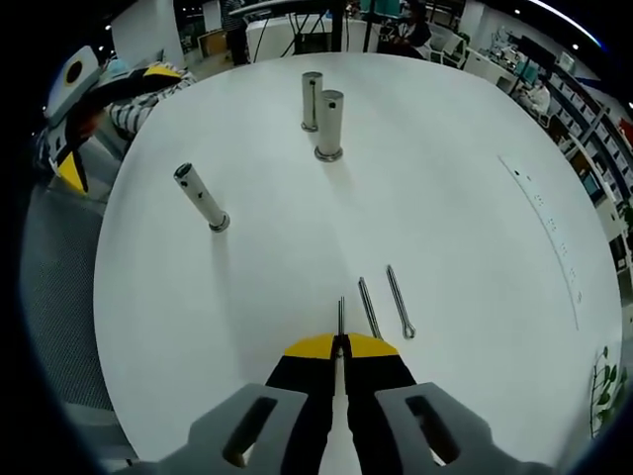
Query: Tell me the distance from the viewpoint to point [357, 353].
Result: 86 mm
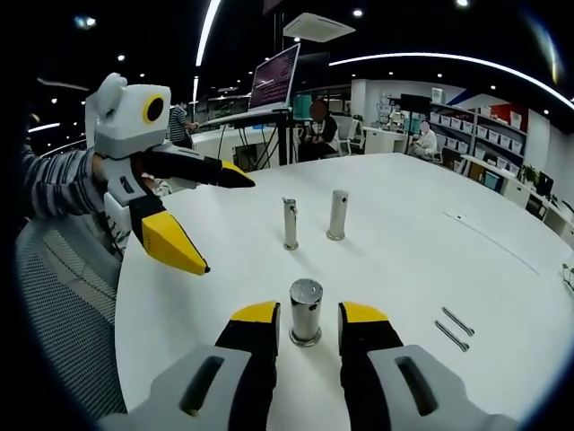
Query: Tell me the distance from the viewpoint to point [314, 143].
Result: 2154 mm
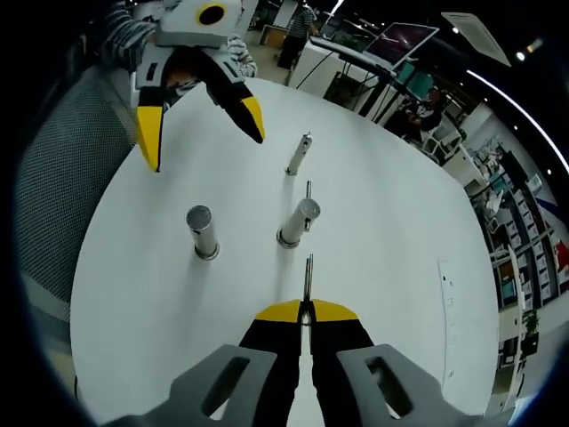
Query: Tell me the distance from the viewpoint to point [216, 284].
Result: 158 mm
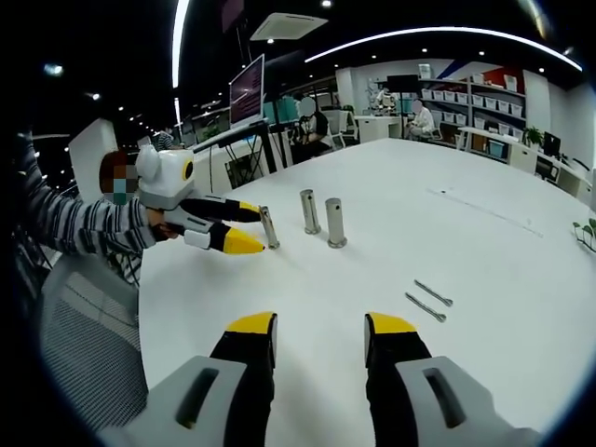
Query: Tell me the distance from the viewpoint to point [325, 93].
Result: 5106 mm
